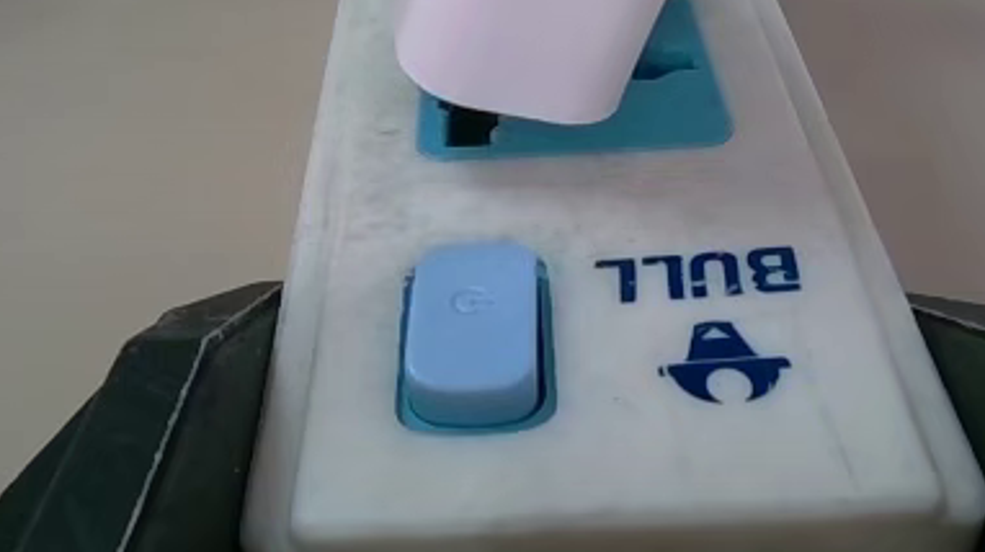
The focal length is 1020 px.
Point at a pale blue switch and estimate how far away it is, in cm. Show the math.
Position in the image: (475, 295)
Opposite edges: (406, 335), (540, 335)
Size in pixels = 540 − 406 = 134 px
Actual size ≈ 1.1 cm
Distance from the camera = focal length × actual size / size in pixels = 1020 × 1.1 / 134 = 8.4 cm
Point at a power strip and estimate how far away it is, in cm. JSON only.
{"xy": [743, 470], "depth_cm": 7.4}
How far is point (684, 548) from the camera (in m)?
0.073
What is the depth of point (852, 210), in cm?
9.4
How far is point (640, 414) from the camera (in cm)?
7.8
